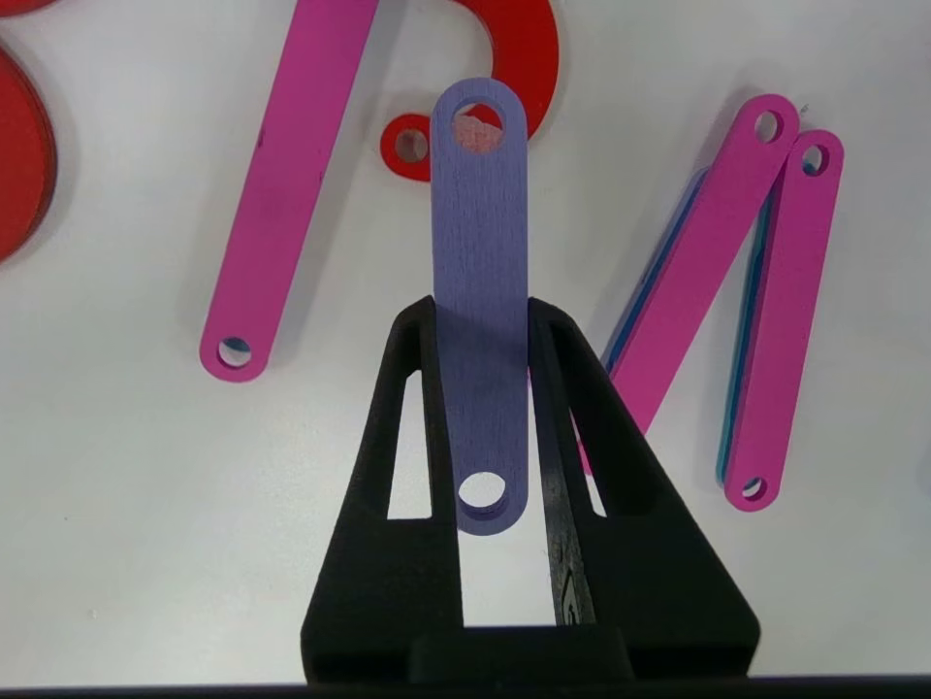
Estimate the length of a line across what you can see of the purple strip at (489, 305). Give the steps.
Real size ≈ 1.8 cm
Edges: (435, 306), (526, 305)
Apparent size = √((526 - 435)² + (306 - 305)²) = 91 px
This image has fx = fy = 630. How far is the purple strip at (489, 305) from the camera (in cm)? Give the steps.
Distance = focal length × real size / apparent size = 630 × 1.8 / 91 = 12.5 cm
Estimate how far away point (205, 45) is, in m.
0.170
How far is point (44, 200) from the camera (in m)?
0.168
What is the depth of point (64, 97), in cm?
16.7
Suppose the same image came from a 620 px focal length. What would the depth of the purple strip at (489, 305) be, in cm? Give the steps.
Distance = focal length × real size / apparent size = 620 × 1.8 / 91 = 12.3 cm
